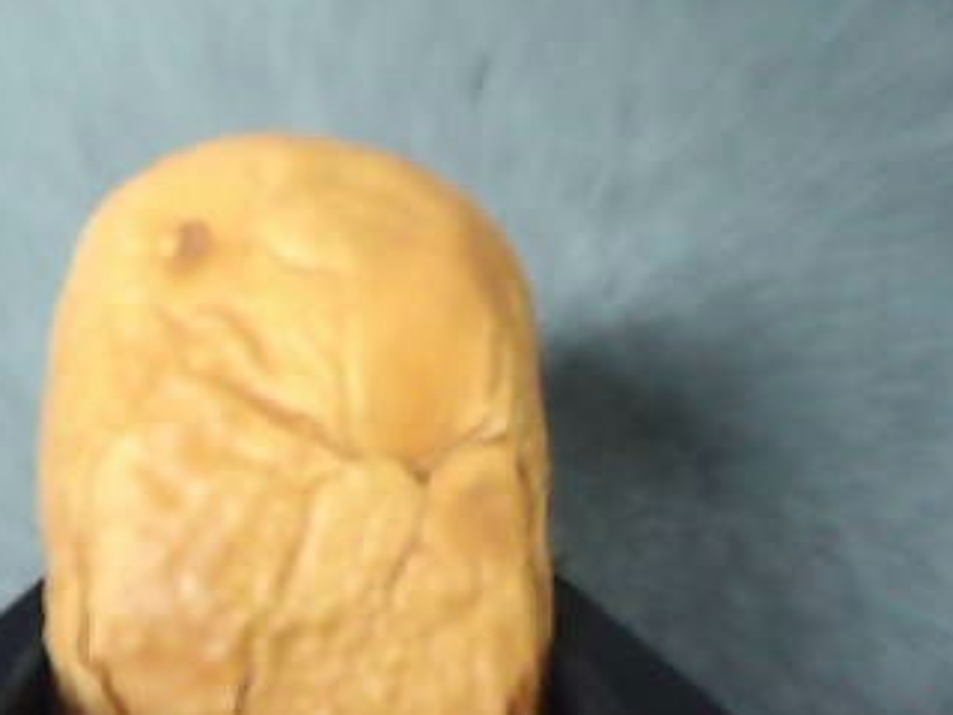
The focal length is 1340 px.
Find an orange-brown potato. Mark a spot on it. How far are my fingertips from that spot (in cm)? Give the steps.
Where the fingertips would meet: at (302, 621), depth ≈ 12.3 cm
Orange-brown potato: at (299, 633), depth ≈ 10.0 cm
Forward = object depth - fingertip depth = 10.0 - 12.3 = -2.3 cm
Right of the fingertips ≈ 0.0 cm
Down from the fingertips ≈ -0.5 cm
Distance = sqrt(forward^2 + right^2 + down^2) = sqrt((-2.3)^2 + 0.0^2 + (-0.5)^2) = 2.4 cm
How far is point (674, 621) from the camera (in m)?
0.187
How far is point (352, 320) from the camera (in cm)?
10.7
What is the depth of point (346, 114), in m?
0.214
